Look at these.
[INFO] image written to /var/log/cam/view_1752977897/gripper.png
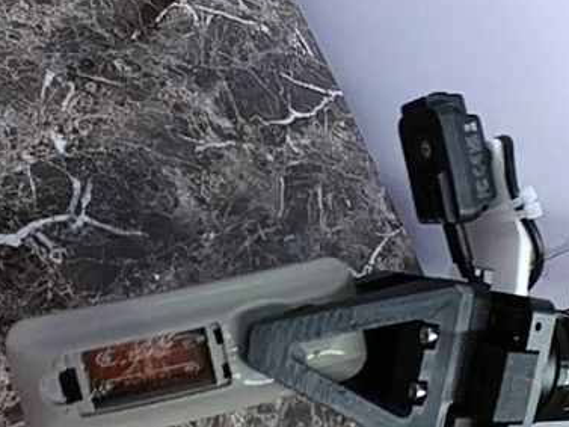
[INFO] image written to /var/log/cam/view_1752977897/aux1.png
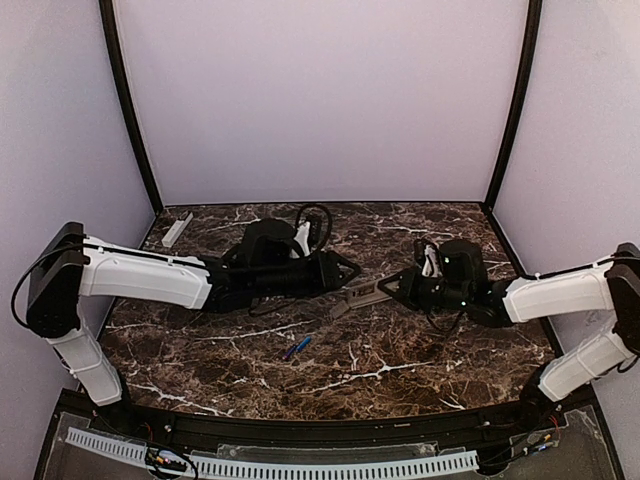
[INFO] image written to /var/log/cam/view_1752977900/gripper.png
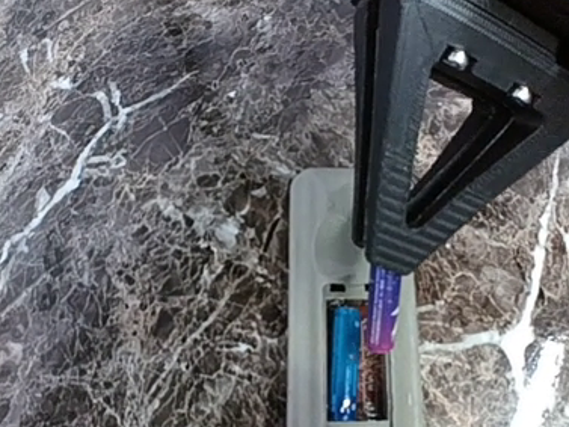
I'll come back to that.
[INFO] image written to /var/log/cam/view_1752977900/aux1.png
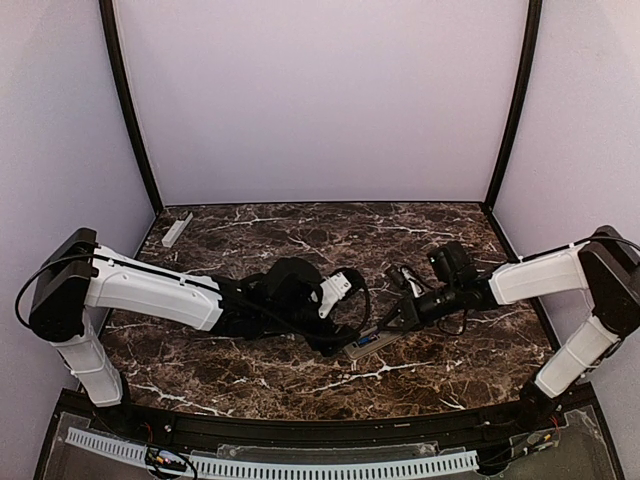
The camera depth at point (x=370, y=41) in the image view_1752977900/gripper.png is 0.15 m.
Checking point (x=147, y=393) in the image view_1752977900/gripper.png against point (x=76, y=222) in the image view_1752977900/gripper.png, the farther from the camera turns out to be point (x=76, y=222) in the image view_1752977900/gripper.png.
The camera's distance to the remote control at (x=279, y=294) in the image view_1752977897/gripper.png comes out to 0.18 m.
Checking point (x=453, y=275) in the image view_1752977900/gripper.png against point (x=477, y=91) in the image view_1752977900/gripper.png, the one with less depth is point (x=477, y=91) in the image view_1752977900/gripper.png.
